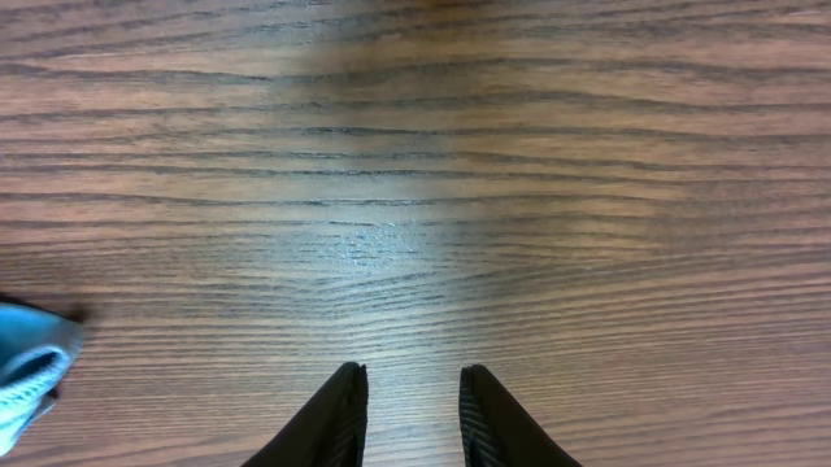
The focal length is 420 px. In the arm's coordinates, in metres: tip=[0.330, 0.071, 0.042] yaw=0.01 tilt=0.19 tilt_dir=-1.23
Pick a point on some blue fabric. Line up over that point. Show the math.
Blue fabric: at (42, 337)
Going straight down, the gripper lands at: (402, 251)
Offset right in the image ≈ -0.124 m
Offset up in the image ≈ -0.029 m
Image right, in the arm's axes = (cos(yaw), sin(yaw)) = (cos(0.01), sin(0.01)) = (1.000, 0.010)
Image up, in the arm's axes = (-sin(yaw), cos(yaw)) = (-0.010, 1.000)
Move = offset right × image right + offset up × image up = -0.124 × (1.000, 0.010) + (-0.029) × (-0.010, 1.000) = (-0.124, -0.030) m
New position = tip + move = (0.330, 0.071) + (-0.124, -0.030) = (0.206, 0.041) m
Distance to move = √((-0.124)² + (-0.030)²) = 0.128 m
Lined up already (within 0.02 m)? 0.128 ≥ 0.02, so no
